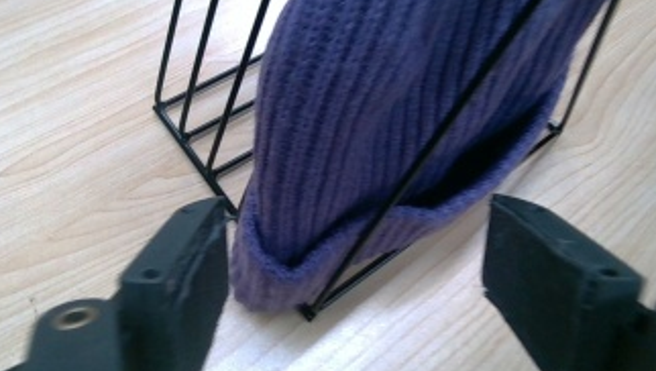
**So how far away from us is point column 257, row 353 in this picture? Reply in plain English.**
Point column 257, row 353 lies at roughly 0.194 m from the camera.

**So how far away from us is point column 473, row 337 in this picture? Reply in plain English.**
Point column 473, row 337 lies at roughly 0.204 m from the camera.

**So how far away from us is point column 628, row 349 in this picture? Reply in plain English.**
Point column 628, row 349 lies at roughly 0.069 m from the camera.

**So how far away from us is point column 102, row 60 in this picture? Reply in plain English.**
Point column 102, row 60 lies at roughly 0.286 m from the camera.

